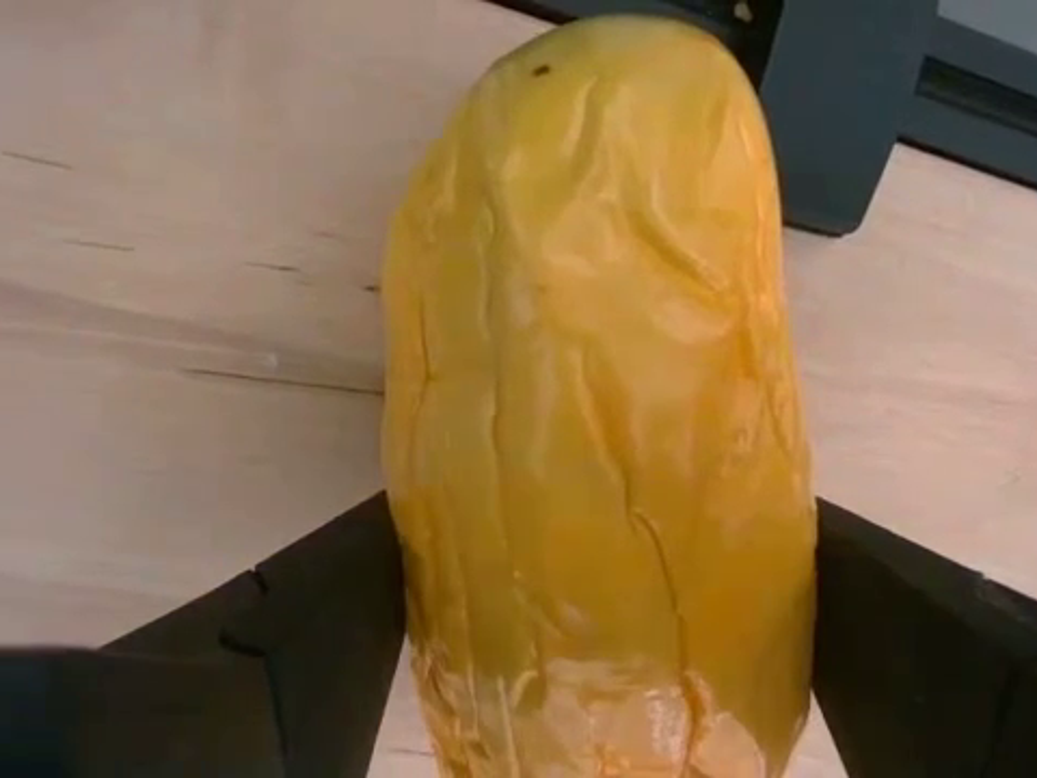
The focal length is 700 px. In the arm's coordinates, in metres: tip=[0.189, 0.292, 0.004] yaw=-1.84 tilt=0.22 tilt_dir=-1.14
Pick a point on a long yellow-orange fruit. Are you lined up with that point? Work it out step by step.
Long yellow-orange fruit: pixel (597, 463)
Going straight down, the gripper lands at: (606, 512)
Error right in the image ≈ -0.010 m
Error up in the image ≈ 0.018 m
Image right, in the arm's axes = (cos(yaw), sin(yaw)) = (cos(-1.84), sin(-1.84)) = (-0.266, -0.964)
Image up, in the arm's axes = (-sin(yaw), cos(yaw)) = (0.964, -0.266)
Move = error right × image right + error up × image up = -0.010 × (-0.266, -0.964) + 0.018 × (0.964, -0.266) = (0.020, 0.005) m
Target = tip + move = (0.189, 0.292) + (0.020, 0.005) = (0.209, 0.297) m
Distance to move = √(0.020² + 0.005²) = 0.021 m
Lined up (within 0.02 m)? 0.021 ≥ 0.02, so no
